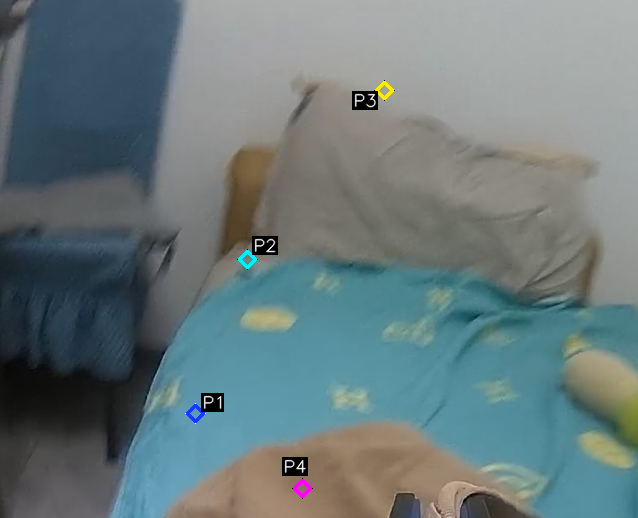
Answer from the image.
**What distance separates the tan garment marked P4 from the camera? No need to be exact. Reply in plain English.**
In this image, the depth of the tan garment marked P4 is roughly 0.4 meters.

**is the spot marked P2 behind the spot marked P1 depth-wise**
yes

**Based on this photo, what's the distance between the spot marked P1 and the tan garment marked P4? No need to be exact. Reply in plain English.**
A straight line from the spot marked P1 to the tan garment marked P4 would be 0.2 meters long.

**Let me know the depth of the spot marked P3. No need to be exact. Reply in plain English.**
The camera is separated from the spot marked P3 by 1.4 meters.

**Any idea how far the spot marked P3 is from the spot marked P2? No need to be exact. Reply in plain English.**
distance from the spot marked P3 to the spot marked P2 is roughly 0.5 meters

